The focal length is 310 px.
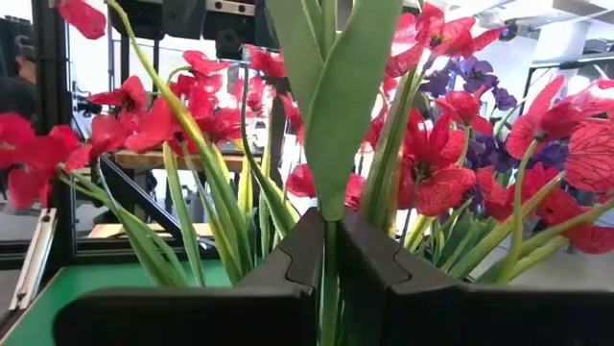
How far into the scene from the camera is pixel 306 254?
7.0 centimetres

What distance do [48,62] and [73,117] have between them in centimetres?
8.5

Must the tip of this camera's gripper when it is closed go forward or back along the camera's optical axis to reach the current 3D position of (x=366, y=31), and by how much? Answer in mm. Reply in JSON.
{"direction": "back", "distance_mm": 25}

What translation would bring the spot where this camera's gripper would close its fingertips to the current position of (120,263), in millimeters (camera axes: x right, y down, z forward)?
(-351, 151, 458)

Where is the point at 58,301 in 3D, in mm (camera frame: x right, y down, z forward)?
(-364, 191, 452)

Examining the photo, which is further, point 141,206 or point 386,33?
point 141,206

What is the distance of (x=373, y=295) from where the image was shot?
0.222ft

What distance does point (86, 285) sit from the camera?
19.41 inches

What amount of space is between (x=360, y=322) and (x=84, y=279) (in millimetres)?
592

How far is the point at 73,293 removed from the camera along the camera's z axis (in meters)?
0.472

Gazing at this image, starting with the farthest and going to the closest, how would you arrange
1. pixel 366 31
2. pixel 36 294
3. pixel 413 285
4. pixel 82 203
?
pixel 82 203 > pixel 36 294 > pixel 366 31 > pixel 413 285

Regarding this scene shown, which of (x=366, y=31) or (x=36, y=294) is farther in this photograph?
(x=36, y=294)

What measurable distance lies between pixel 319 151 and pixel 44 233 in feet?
1.936

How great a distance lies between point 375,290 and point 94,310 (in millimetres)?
52

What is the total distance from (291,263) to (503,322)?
0.040 m

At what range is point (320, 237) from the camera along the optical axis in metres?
0.080

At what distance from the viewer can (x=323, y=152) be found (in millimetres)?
94

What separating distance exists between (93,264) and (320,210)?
61.4 cm

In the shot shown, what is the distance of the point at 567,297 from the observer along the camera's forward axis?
0.114 feet

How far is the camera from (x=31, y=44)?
45.9cm

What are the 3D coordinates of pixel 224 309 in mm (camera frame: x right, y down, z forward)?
(-9, 15, 33)

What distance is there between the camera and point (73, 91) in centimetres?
49.0

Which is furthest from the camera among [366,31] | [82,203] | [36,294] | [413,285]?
[82,203]

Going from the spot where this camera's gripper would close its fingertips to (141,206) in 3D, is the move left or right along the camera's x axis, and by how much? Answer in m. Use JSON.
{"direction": "left", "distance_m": 0.309}

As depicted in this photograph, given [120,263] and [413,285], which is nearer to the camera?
[413,285]

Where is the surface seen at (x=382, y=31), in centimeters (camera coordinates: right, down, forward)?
(2.1, -3.8, 8.4)

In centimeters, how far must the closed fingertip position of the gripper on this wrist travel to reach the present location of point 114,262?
59.9
